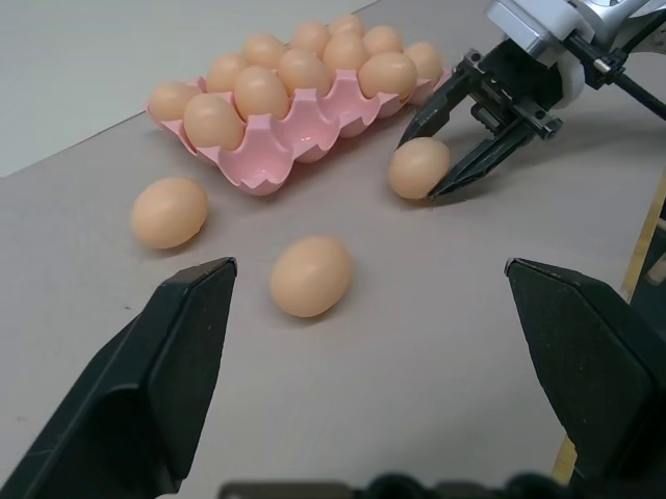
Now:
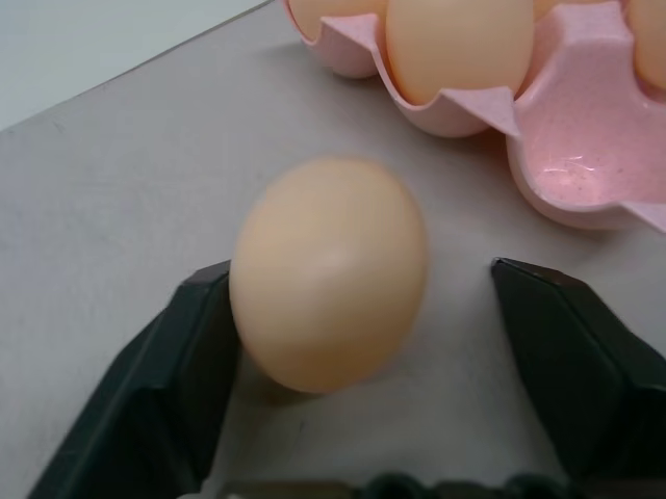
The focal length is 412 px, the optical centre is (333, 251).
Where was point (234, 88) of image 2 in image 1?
[136, 149]
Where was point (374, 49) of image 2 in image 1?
[178, 134]
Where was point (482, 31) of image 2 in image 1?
[209, 128]
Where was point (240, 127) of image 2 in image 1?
[136, 165]
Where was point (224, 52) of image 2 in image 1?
[133, 132]
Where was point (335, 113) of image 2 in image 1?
[179, 158]
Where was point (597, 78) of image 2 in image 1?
[260, 141]
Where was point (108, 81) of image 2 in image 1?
[76, 147]
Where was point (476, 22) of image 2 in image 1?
[207, 125]
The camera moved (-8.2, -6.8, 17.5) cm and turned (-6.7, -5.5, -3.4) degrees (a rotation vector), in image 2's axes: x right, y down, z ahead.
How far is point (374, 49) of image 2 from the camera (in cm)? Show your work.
Match in image 1: (178, 134)
Lens distortion: small
Corrected for the turn = (178, 134) rotated by (6.7, 5.5, 3.4) degrees = (225, 76)
Shift in x = 225 - 374 = -149 px
Pixels from centre = 225 - 333 = -108 px
Depth = (focal length * move right - pixels from centre * move ahead) / shift = (412 * (-8.2) - (-108) * 17.5) / (-149) = (-3378.4 - (-1890)) / (-149) = -1488.4 / (-149) = 10.0 cm
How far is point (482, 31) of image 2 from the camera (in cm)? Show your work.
Match in image 1: (209, 128)
Lens distortion: small
Corrected for the turn = (209, 128) rotated by (6.7, 5.5, 3.4) degrees = (256, 71)
Shift in x = 256 - 482 = -226 px
Pixels from centre = 256 - 333 = -77 px
Depth = (focal length * move right - pixels from centre * move ahead) / shift = (412 * (-8.2) - (-77) * 17.5) / (-226) = (-3378.4 - (-1347.5)) / (-226) = -2030.9 / (-226) = 9.0 cm
